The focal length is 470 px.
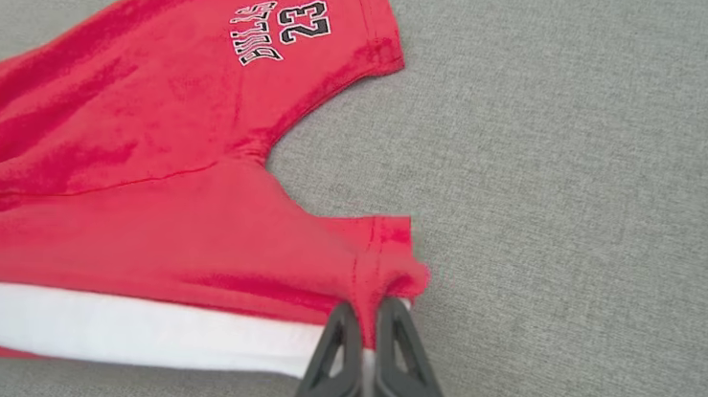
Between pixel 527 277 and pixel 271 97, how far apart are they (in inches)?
6.87

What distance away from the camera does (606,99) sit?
24.7 cm

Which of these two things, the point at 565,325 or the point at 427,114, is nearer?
the point at 565,325

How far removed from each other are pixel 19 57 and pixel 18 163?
81 millimetres

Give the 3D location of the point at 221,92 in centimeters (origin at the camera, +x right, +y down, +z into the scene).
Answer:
(-7.9, -6.3, 28.8)

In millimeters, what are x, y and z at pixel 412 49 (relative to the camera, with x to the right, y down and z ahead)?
(36, -90, 292)

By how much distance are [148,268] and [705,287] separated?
0.225 m

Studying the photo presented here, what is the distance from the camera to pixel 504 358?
0.188m

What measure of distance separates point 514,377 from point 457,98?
0.151 m

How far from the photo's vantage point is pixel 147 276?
0.179m

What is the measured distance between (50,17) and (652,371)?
49.5 centimetres

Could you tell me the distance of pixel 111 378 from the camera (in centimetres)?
22.5

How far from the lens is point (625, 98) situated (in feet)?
0.807

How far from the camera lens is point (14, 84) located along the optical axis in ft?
0.980

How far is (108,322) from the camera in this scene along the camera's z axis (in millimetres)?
169

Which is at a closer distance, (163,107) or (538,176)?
(538,176)

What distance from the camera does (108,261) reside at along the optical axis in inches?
7.57

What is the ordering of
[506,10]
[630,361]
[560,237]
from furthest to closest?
[506,10] → [560,237] → [630,361]

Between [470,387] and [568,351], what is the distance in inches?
1.66

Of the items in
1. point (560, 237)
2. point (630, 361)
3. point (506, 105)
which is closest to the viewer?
point (630, 361)

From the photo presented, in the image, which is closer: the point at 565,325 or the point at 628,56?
the point at 565,325

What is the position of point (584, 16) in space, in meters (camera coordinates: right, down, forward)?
(0.138, -0.109, 0.285)

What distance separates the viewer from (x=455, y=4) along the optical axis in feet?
1.016
